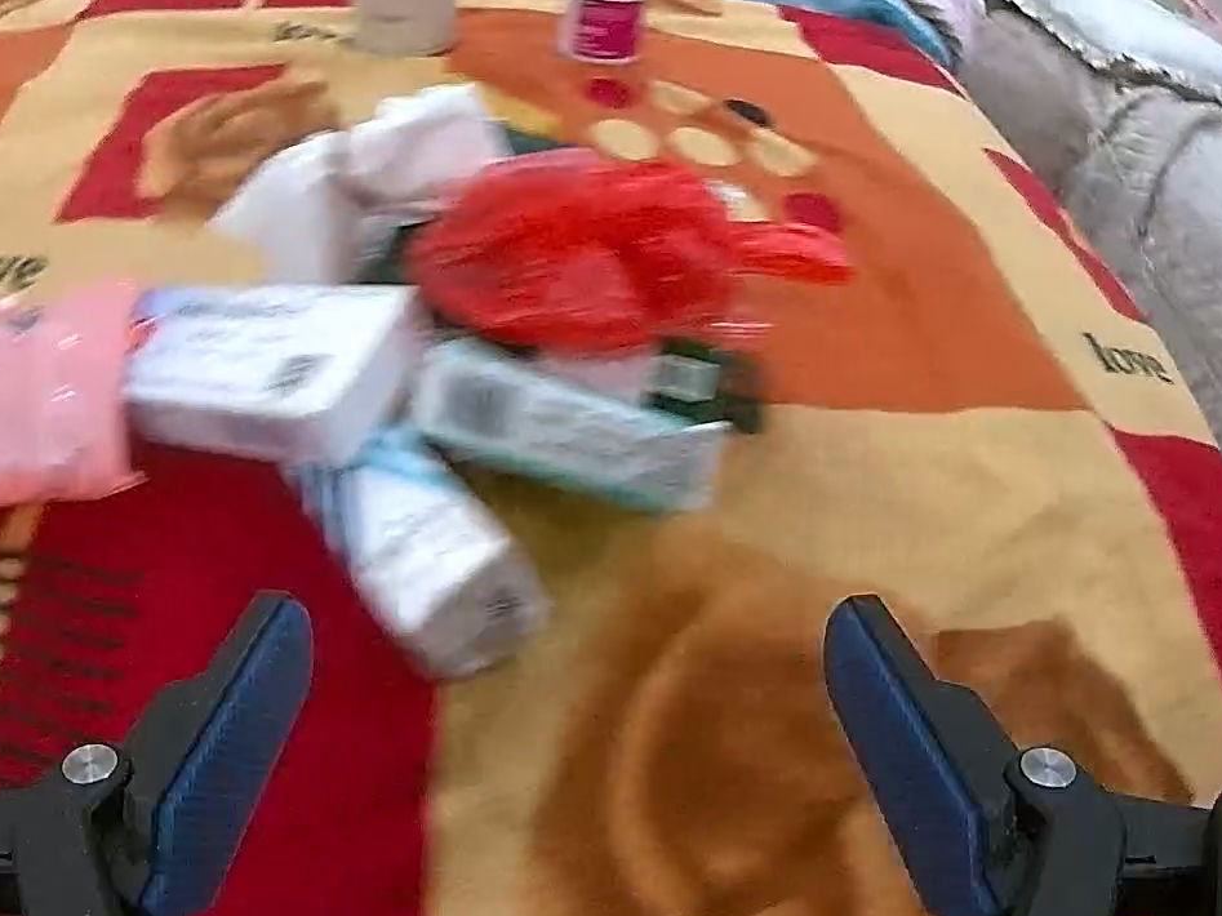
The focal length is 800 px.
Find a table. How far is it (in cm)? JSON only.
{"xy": [902, 392], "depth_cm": 27.0}
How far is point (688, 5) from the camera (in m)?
0.535
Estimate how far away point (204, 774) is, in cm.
7.4
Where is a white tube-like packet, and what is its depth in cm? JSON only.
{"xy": [438, 560], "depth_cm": 15.7}
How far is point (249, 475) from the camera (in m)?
0.212
